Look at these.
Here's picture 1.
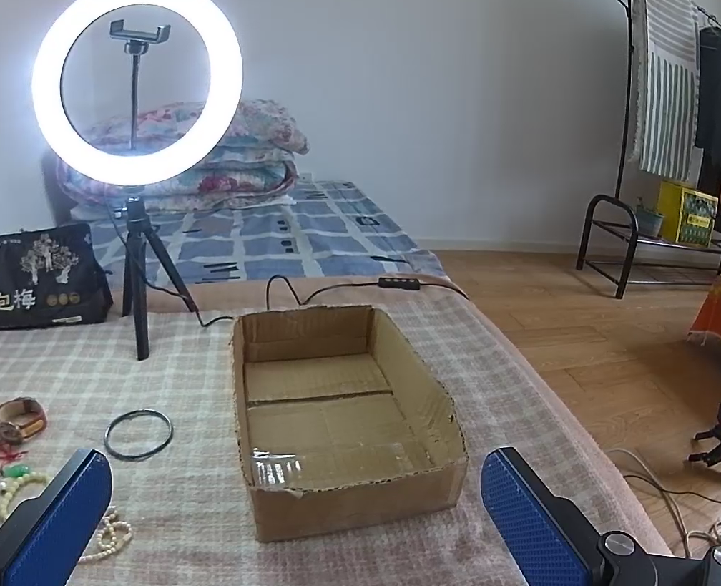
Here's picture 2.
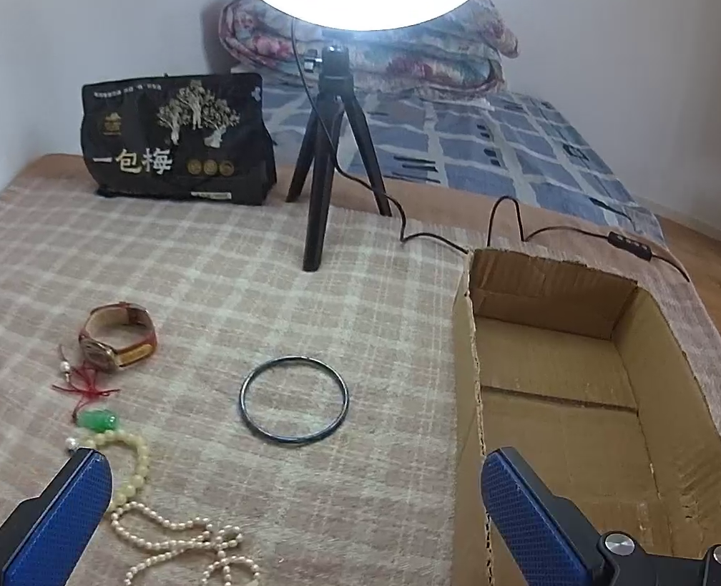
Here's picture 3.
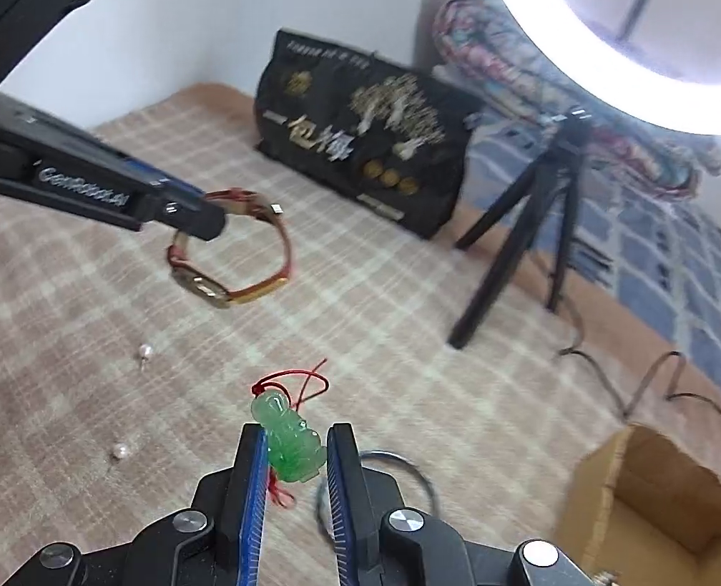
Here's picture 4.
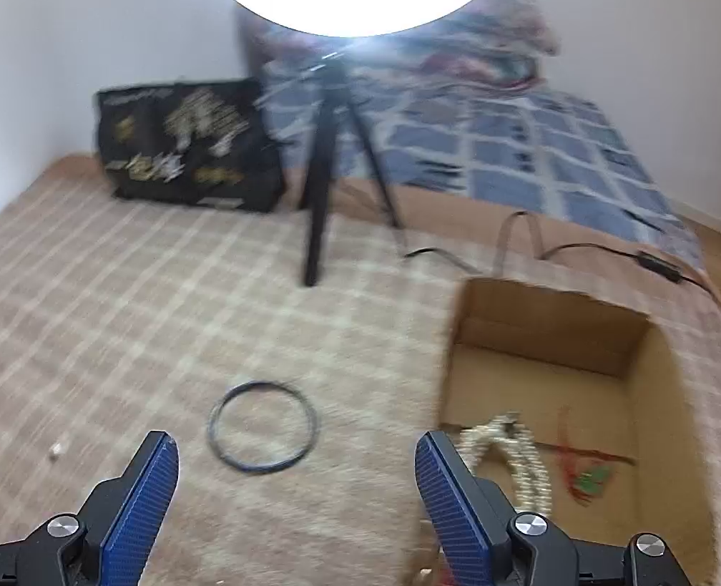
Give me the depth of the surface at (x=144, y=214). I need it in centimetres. roughly 47 cm
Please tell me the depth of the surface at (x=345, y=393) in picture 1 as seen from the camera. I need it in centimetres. roughly 45 cm
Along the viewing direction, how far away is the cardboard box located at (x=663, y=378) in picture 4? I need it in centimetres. roughly 26 cm
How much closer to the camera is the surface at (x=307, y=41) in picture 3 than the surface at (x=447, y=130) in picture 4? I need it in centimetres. 39 cm
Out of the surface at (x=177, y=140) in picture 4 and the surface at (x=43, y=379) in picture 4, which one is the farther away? the surface at (x=177, y=140) in picture 4
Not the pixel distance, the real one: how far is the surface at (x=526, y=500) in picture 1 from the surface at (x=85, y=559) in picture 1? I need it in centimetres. roughly 32 cm
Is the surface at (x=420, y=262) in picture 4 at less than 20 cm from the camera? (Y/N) N
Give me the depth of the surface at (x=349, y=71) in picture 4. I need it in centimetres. roughly 34 cm
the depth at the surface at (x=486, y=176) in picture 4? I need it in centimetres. roughly 63 cm
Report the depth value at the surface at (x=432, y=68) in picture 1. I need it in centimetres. roughly 165 cm
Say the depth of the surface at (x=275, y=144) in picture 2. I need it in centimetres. roughly 65 cm
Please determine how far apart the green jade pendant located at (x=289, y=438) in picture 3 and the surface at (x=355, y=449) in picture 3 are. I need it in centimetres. roughly 3 cm
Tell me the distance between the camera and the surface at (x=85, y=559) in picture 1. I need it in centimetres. roughly 23 cm
